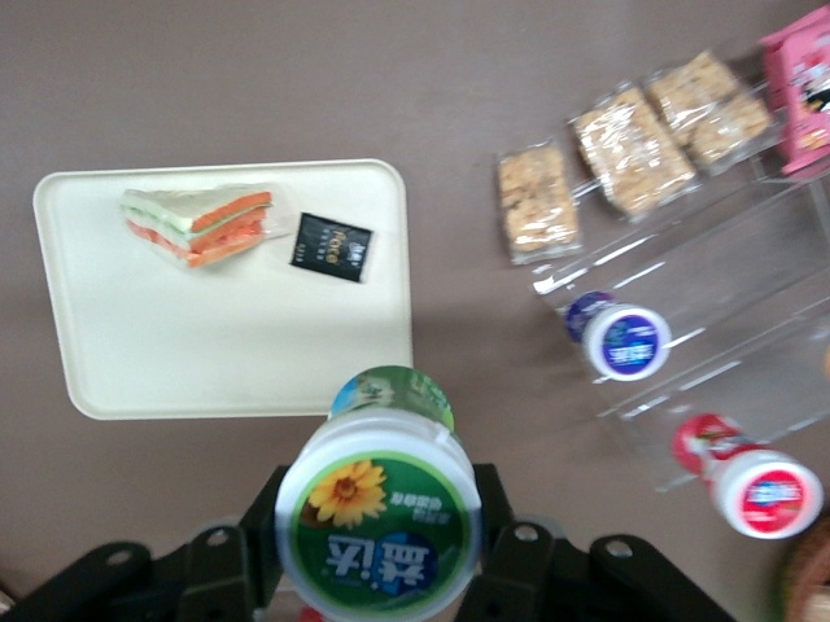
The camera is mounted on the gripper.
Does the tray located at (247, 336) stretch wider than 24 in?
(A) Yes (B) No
B
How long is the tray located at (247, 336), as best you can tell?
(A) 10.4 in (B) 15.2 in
B
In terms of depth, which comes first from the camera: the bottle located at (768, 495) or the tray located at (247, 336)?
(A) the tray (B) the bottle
B
